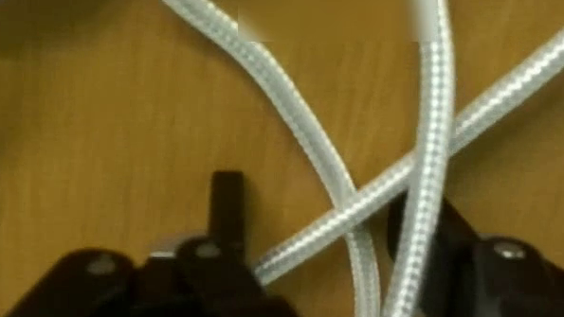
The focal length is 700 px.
is the spot at pixel x=57, y=114 further away than 30 centimetres from cam
Reply YES or NO.
NO
Next, the distance between the spot at pixel x=57, y=114 and the spot at pixel x=172, y=40. No need to be exact. Say it as you would aloud.
Three centimetres
Pick the farther one: the spot at pixel x=490, y=246 or the spot at pixel x=27, y=213.
The spot at pixel x=27, y=213
Out of the spot at pixel x=486, y=316 and the spot at pixel x=172, y=40, which is closer in?
The spot at pixel x=486, y=316
Give the depth of the spot at pixel x=256, y=225 relative to the camera. No need to be exact. Say it as you would aloud.
Eighteen centimetres
What is the depth value of the spot at pixel x=483, y=163? No need to be exact. Say it as you would aloud.
Eighteen centimetres
Estimate the distance that separates the spot at pixel x=256, y=225 and the spot at pixel x=27, y=213. No need to be exact. Say it as you would aloud.
Six centimetres
